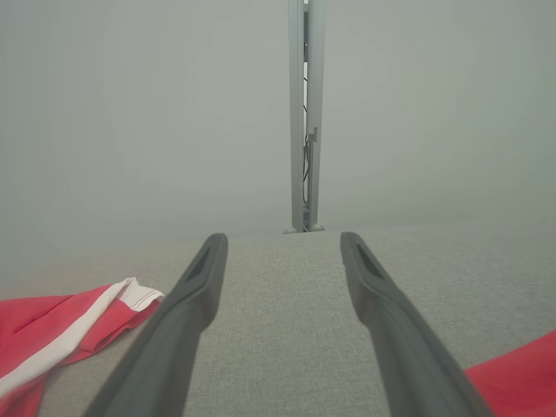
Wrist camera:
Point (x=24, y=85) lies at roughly 58.7 cm from the camera.
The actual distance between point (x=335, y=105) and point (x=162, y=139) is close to 39.7 cm.
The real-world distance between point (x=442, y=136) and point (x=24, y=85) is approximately 93.5 cm.
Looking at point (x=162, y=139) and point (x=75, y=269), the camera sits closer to point (x=75, y=269).
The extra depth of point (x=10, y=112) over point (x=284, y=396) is 39.9 cm.
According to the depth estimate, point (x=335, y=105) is 65.8 cm from the camera.
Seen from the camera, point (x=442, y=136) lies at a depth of 69.2 cm.
